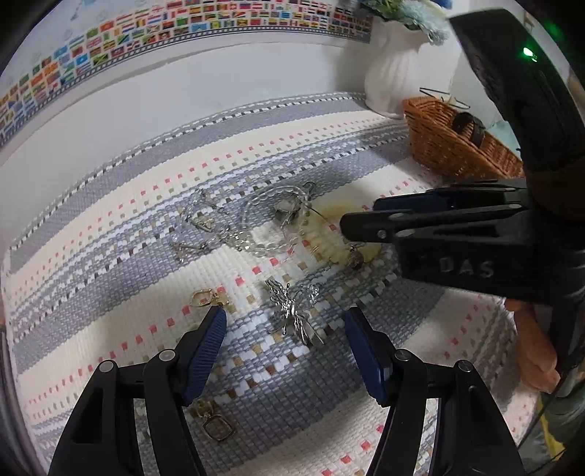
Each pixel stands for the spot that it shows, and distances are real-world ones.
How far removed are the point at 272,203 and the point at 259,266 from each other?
5.7 centimetres

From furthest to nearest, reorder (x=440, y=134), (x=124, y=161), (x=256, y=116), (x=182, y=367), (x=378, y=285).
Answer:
(x=256, y=116) → (x=124, y=161) → (x=440, y=134) → (x=378, y=285) → (x=182, y=367)

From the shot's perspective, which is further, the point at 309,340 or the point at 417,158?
the point at 417,158

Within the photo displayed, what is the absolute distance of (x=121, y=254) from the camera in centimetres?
14.2

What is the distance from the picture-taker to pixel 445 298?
0.436 feet

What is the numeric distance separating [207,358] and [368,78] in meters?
0.415

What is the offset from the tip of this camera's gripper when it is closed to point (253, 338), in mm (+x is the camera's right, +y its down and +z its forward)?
(-19, 15, -13)

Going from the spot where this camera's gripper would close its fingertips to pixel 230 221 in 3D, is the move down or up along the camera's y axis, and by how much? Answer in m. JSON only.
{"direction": "up", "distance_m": 0.056}

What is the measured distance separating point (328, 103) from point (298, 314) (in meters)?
0.316

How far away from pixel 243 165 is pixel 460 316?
226 mm

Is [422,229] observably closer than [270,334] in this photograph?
Yes

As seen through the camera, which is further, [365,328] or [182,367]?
[365,328]

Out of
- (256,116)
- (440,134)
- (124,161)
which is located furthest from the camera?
(256,116)

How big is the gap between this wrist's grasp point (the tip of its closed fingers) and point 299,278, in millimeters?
21

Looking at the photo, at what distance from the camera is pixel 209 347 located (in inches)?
3.57

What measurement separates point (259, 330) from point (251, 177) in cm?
13.2

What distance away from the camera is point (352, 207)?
0.177m

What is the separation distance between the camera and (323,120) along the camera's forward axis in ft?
0.859

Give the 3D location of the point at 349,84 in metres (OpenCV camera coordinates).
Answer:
(0.113, -0.306, 0.321)

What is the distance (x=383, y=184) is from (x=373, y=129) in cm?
13.1

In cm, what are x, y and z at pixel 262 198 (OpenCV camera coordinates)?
(-2.0, -4.1, 17.8)

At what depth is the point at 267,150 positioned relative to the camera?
0.705 feet

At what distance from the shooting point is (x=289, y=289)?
0.136 m

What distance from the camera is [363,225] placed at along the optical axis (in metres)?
0.128

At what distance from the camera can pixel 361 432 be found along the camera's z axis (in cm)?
8.8

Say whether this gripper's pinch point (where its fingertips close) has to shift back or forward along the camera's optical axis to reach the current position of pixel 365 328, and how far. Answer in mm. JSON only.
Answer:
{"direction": "back", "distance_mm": 39}

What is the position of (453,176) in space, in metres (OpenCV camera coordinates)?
(0.186, -0.083, 0.194)
